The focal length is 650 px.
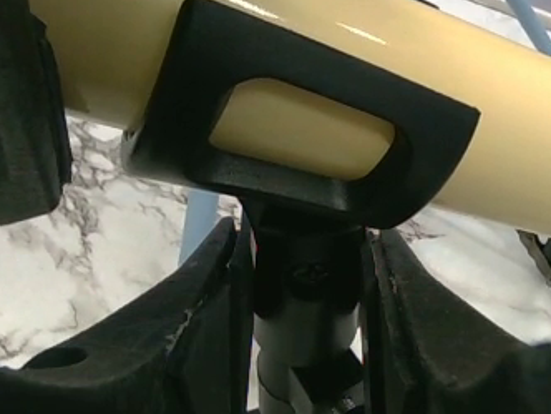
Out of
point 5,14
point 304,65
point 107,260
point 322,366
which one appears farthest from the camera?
point 107,260

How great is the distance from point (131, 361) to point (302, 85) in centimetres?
3.9

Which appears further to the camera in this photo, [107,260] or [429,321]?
[107,260]

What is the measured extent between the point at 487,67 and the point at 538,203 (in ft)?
0.09

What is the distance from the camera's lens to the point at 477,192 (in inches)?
4.04

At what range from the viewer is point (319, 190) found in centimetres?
9.9

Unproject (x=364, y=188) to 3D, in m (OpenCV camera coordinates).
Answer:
(0.014, -0.003, 0.098)

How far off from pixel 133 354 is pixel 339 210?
37 millimetres

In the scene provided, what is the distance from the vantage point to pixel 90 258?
1.193 ft

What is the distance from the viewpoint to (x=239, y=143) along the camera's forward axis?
91mm

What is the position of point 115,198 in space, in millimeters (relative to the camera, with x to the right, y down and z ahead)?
(-94, -6, 396)

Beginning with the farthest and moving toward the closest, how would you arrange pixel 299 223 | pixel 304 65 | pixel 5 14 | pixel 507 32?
1. pixel 507 32
2. pixel 299 223
3. pixel 304 65
4. pixel 5 14

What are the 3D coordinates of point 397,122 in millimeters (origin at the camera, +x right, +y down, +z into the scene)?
(17, -12, 88)

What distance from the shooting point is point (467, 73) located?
0.308 feet

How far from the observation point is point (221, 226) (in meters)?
0.14

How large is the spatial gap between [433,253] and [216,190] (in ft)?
0.95

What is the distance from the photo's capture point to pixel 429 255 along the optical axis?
1.197 ft

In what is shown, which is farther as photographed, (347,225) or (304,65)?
(347,225)

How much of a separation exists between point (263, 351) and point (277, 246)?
3.2 cm

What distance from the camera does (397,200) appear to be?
9.7cm

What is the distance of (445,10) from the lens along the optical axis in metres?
0.57

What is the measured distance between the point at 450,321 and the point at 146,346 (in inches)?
1.55

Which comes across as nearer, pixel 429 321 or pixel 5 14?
pixel 5 14
